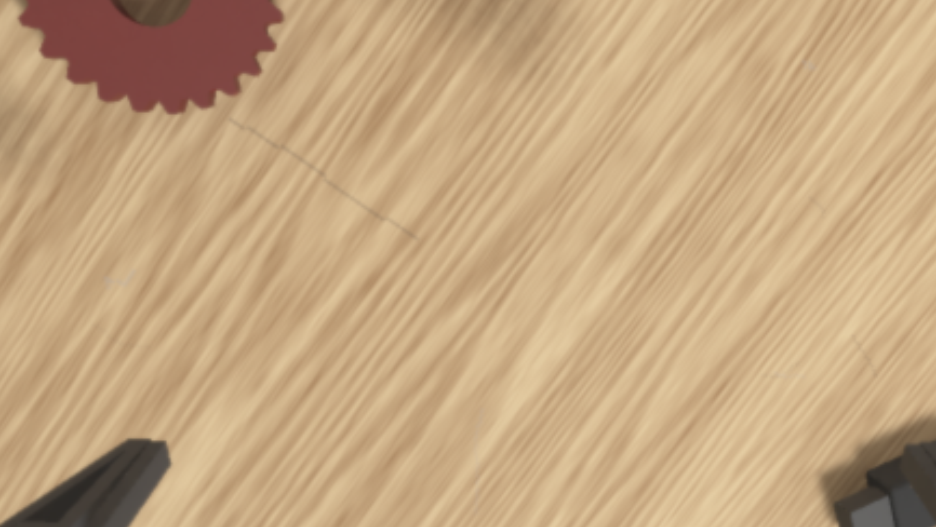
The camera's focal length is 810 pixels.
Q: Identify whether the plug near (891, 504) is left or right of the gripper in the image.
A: right
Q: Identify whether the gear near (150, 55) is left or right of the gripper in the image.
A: left
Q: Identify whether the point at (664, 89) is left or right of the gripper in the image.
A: right
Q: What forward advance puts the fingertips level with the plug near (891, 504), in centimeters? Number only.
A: 7
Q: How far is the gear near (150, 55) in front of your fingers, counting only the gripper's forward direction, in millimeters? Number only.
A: 55
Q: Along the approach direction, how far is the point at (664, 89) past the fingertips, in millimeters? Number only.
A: 86
